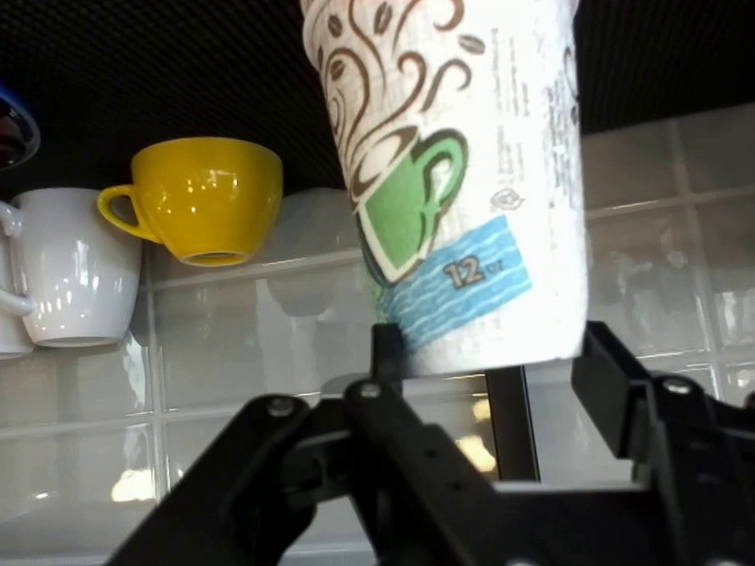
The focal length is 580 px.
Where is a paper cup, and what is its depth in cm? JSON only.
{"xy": [449, 73], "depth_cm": 14.1}
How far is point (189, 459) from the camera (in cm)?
44.1
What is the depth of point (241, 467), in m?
0.098
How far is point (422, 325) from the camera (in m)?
0.154
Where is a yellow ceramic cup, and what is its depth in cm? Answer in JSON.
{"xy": [204, 193], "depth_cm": 33.5}
